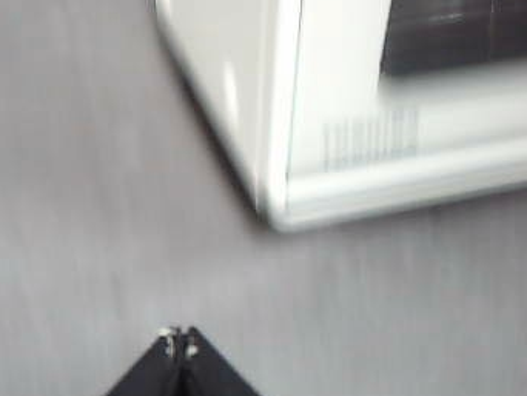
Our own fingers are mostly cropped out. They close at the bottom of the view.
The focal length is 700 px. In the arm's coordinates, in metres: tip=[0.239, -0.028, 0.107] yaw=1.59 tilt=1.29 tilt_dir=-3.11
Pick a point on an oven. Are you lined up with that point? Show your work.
Oven: pixel (231, 11)
Going straight down, the gripper lands: below the image
Error right in the image ≈ 0.020 m
Error up in the image ≈ 0.185 m
Image right, in the arm's axes = (cos(yaw), sin(yaw)) = (cos(1.59), sin(1.59)) = (-0.019, 1.000)
Image up, in the arm's axes = (-sin(yaw), cos(yaw)) = (-1.000, -0.019)
Move = error right × image right + error up × image up = 0.020 × (-0.019, 1.000) + 0.185 × (-1.000, -0.019) = (-0.185, 0.016) m
Target = tip + move = (0.239, -0.028) + (-0.185, 0.016) = (0.054, -0.012) m
Length of the move = √((-0.185)² + 0.016²) = 0.186 m
Lined up (within 0.02 m)? 0.186 ≥ 0.02, so no
